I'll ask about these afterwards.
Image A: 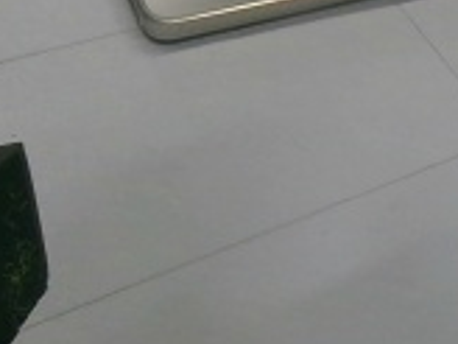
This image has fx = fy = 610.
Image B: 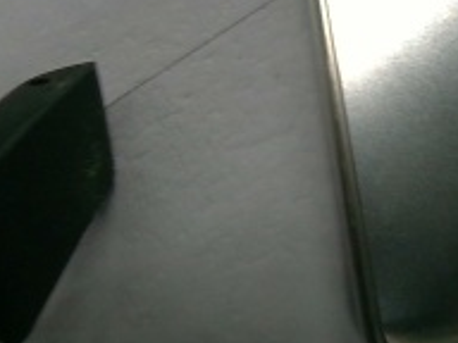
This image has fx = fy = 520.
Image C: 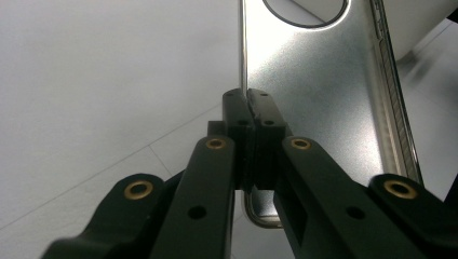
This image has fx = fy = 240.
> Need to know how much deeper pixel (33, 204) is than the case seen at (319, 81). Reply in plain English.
Around 2.0 in deeper.
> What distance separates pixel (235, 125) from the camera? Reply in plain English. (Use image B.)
3.9 in.
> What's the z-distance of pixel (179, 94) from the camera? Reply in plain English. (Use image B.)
Approximately 4.0 in.
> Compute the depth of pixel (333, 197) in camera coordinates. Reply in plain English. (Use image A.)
Roughly 7.3 in.
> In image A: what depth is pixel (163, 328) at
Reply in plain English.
It's about 6.4 in away.
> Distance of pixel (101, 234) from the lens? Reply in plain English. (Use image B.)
Close to 3.9 in.
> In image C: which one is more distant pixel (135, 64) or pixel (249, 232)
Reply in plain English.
Pixel (135, 64) is further.
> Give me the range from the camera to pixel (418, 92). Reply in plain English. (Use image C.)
Close to 11.7 in.
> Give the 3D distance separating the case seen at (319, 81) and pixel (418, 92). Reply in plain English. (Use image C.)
Around 10.9 in.
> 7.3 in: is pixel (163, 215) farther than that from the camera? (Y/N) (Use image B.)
N
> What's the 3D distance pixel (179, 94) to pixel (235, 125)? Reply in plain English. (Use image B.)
Roughly 0.5 in.
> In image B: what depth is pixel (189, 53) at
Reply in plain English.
Pixel (189, 53) sits about 4.0 in away.
